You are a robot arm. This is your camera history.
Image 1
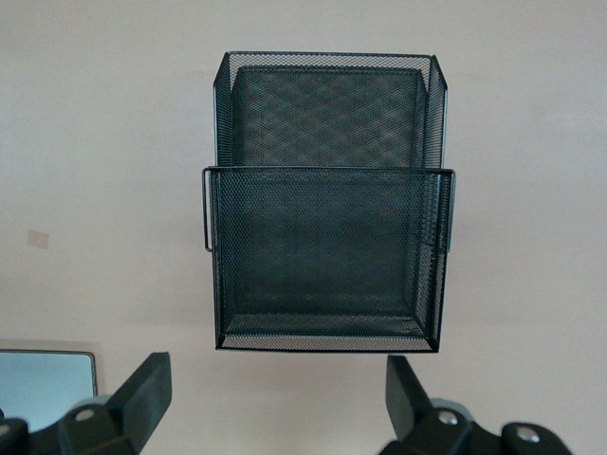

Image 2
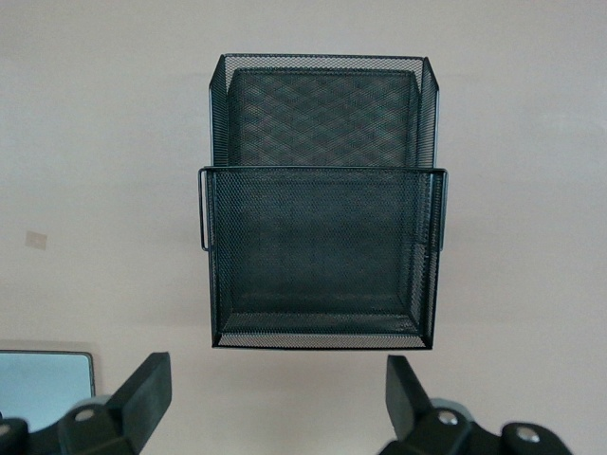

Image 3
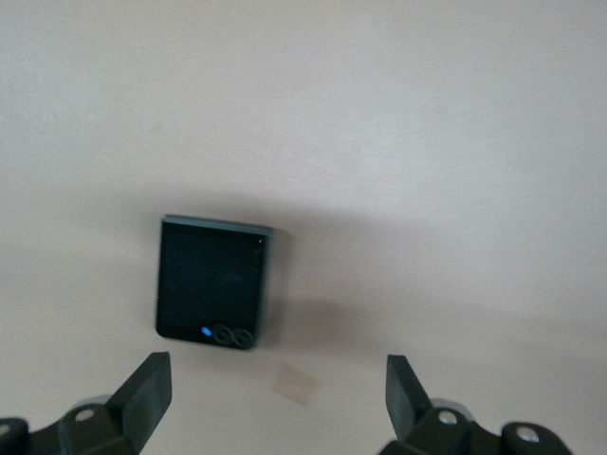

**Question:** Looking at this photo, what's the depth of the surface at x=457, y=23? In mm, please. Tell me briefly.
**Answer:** Depth: 229 mm.

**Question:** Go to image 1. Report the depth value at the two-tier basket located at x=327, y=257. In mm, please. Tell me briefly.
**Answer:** Estimated at 535 mm.

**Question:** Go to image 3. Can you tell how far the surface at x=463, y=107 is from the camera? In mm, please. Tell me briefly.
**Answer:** Roughly 234 mm.

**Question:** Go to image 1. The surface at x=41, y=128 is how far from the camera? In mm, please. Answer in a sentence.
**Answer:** It's about 509 mm away.

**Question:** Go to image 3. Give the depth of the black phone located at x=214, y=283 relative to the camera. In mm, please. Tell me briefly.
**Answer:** Somewhere near 241 mm.

